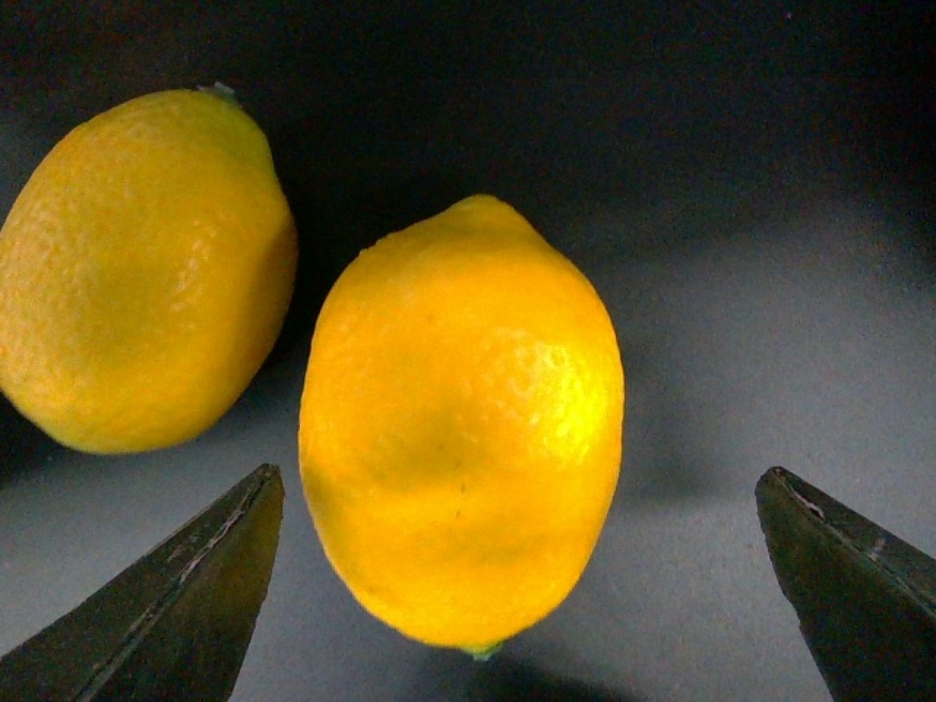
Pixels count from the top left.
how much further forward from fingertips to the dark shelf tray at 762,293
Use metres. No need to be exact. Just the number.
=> 0.06
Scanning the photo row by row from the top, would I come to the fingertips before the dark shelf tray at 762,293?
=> no
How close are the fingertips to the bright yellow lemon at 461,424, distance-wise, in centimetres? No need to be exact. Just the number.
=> 2
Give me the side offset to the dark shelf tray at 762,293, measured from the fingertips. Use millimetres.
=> right 64
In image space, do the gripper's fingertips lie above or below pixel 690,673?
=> above
